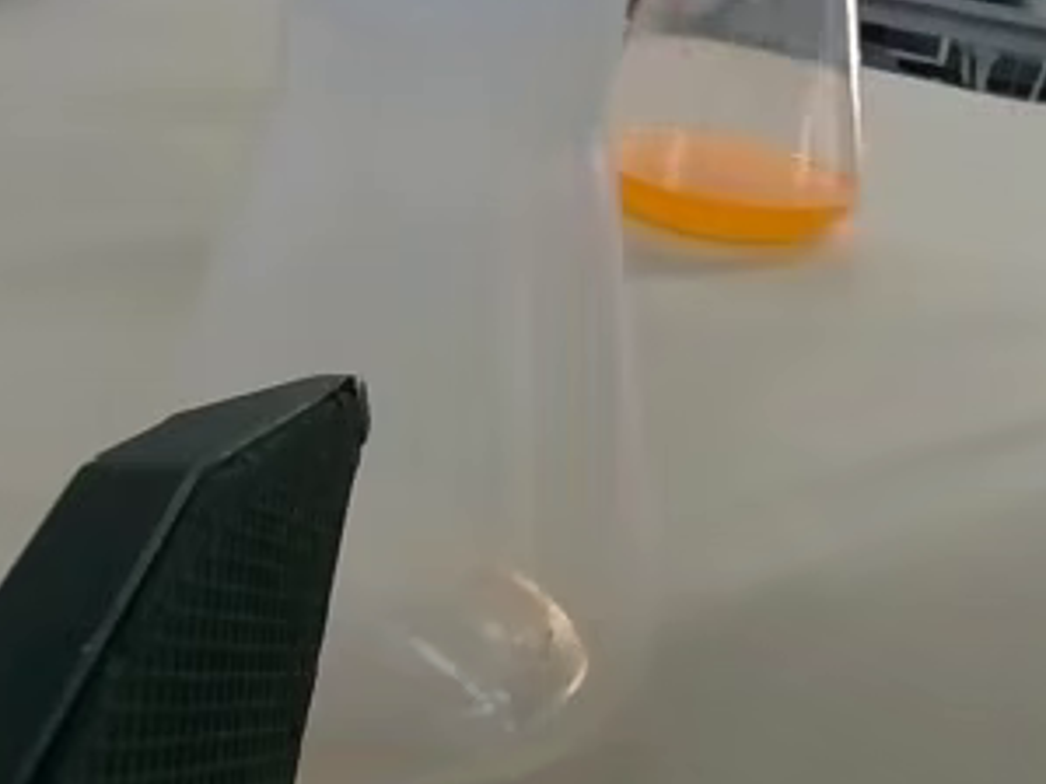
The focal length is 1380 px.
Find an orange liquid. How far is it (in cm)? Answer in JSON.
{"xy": [722, 190], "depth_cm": 45.1}
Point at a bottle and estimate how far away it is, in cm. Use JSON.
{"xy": [739, 78], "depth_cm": 44.1}
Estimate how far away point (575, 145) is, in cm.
17.9
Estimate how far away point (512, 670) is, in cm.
22.3
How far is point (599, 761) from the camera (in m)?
0.207
